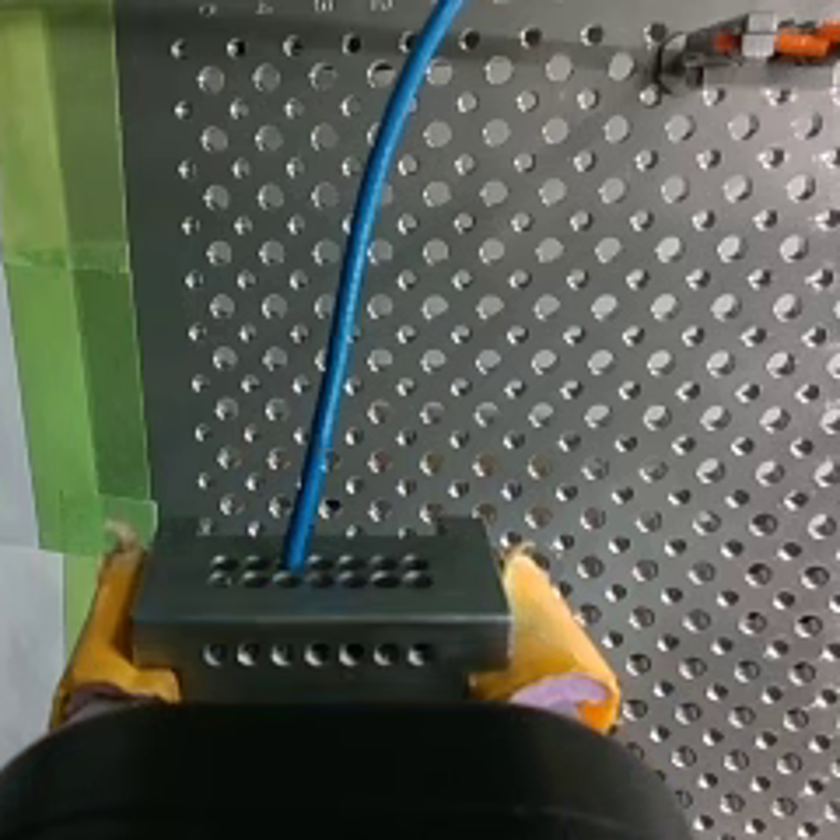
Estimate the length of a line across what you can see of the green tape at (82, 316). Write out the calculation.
Real size ~ 4.8 cm
Edges: (12, 321), (130, 311)
Size in the image = sqrt((130 - 12)**2 + (321 - 311)**2) = 118 px
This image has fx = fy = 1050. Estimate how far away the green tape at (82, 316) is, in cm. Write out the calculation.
Depth = focal length * real size / size in the image = 1050 * 4.8 / 118 = 42.7 cm
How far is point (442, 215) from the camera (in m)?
0.373
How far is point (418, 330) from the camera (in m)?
0.388
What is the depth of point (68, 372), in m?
0.415
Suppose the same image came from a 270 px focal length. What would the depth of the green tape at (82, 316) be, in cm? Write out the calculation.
Depth = focal length * real size / size in the image = 270 * 4.8 / 118 = 11.0 cm
